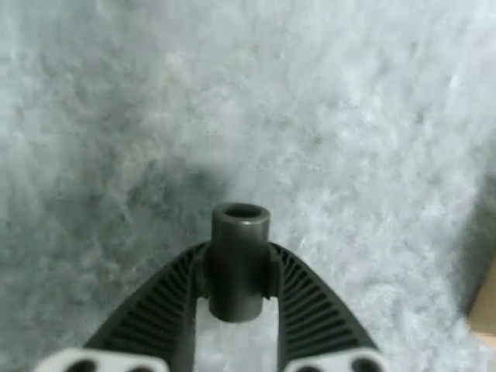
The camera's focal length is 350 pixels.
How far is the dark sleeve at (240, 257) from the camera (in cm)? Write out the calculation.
Physical size ≈ 3.9 cm
Endpoints: (240, 203), (240, 322)
Apparent size = 322 - 203 = 119 px
Distance from the camera = focal length × physical size / apparent size = 350 × 3.9 / 119 = 11.5 cm
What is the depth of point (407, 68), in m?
0.187
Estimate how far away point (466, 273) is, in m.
0.167
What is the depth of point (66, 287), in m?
0.123
